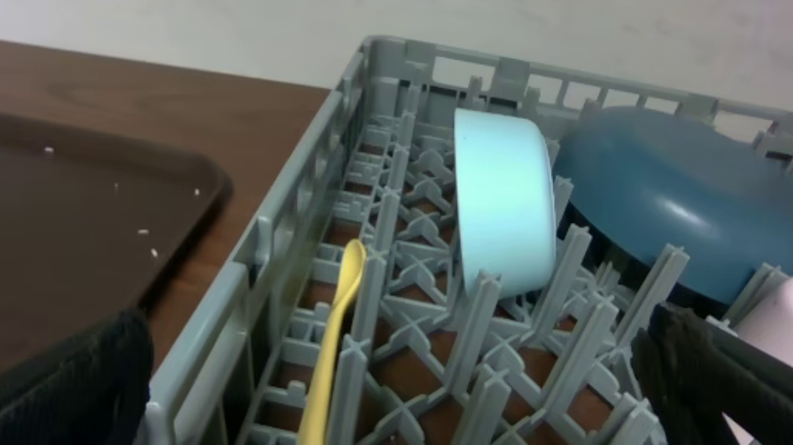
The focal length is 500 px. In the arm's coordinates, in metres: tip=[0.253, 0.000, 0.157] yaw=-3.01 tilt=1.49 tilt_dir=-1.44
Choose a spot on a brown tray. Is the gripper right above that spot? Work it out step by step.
Brown tray: at (56, 211)
Spot straight below the gripper: below the image
Error right in the image ≈ -0.223 m
Error up in the image ≈ 0.225 m
Image right, in the arm's axes = (cos(yaw), sin(yaw)) = (cos(-3.01), sin(-3.01)) = (-0.991, -0.131)
Image up, in the arm's axes = (-sin(yaw), cos(yaw)) = (0.131, -0.991)
Move = error right · image right + error up · image up = -0.223 · (-0.991, -0.131) + 0.225 · (0.131, -0.991) = (0.250, -0.194) m
New position = tip + move = (0.253, 0.000) + (0.250, -0.194) = (0.503, -0.194) m
Length of the move = √(0.250² + (-0.194)²) = 0.316 m
Lined up (within 0.02 m)? 0.316 ≥ 0.02, so no
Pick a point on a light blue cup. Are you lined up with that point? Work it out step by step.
Light blue cup: at (507, 220)
Spot straight below the gripper: below the image
Error right in the image ≈ 0.066 m
Error up in the image ≈ 0.140 m
Image right, in the arm's axes = (cos(yaw), sin(yaw)) = (cos(-3.01), sin(-3.01)) = (-0.991, -0.131)
Image up, in the arm's axes = (-sin(yaw), cos(yaw)) = (0.131, -0.991)
Move = error right · image right + error up · image up = 0.066 · (-0.991, -0.131) + 0.140 · (0.131, -0.991) = (-0.047, -0.147) m
New position = tip + move = (0.253, 0.000) + (-0.047, -0.147) = (0.206, -0.147) m
Length of the move = √((-0.047)² + (-0.147)²) = 0.154 m
Lined up (within 0.02 m)? 0.154 ≥ 0.02, so no
